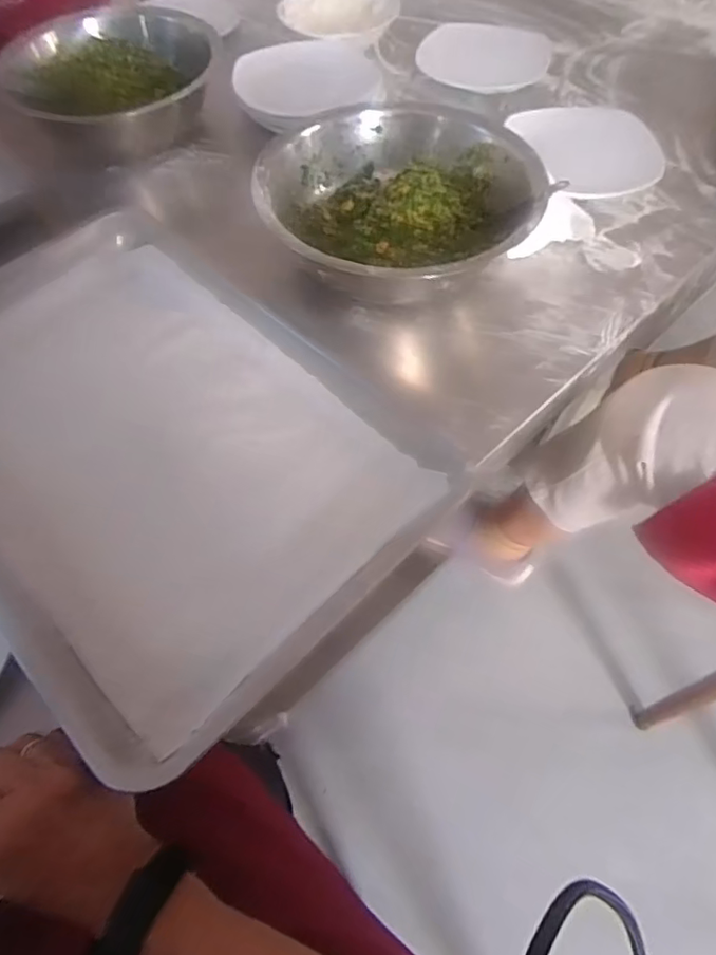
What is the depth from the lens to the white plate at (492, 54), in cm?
86.6
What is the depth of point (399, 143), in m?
0.58
